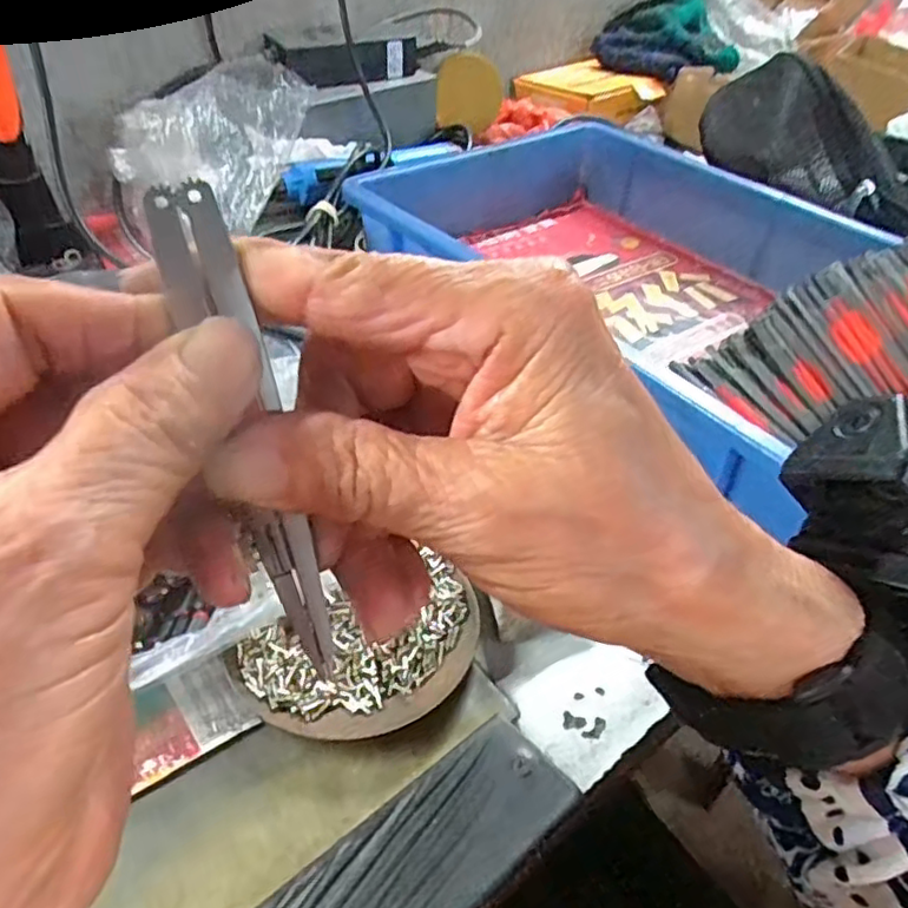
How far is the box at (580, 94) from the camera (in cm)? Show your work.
Opposite edges: (512, 81), (666, 93)
Actual size across the line of sight ≈ 18.3 cm
Size in pixels = √((666 − 512)² + (93 − 81)²) = 154 px
Focal length ≈ 730 px
Depth = focal length × actual size ÷ size in pixels = 730 × 18.3 ÷ 154 = 86.7 cm
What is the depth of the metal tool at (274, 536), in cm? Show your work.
Opposite edges: (172, 190), (329, 678)
Actual size across the line of sight ≈ 10.5 cm
Size in pixels = √((329 − 172)² + (678 − 190)²) = 513 px
Depth = focal length × actual size ÷ size in pixels = 730 × 10.5 ÷ 513 = 14.9 cm
